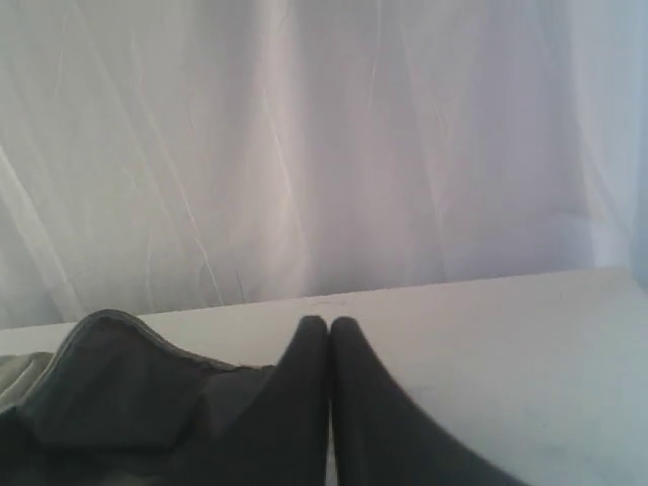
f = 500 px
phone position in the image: Phone not visible
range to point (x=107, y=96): 900mm
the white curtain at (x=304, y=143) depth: 868mm
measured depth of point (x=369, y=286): 950mm
